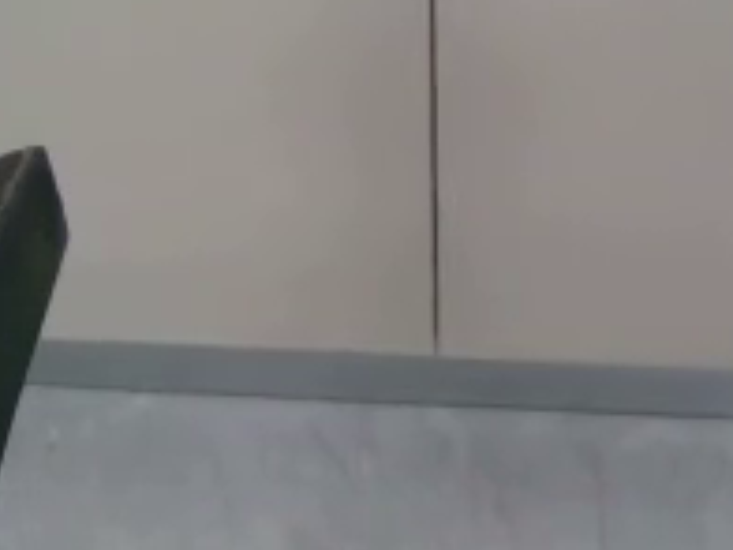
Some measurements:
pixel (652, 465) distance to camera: 96 centimeters
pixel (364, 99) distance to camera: 75 centimeters
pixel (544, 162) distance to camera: 77 centimeters
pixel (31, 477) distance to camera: 98 centimeters
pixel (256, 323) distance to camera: 90 centimeters
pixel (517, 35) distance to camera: 71 centimeters
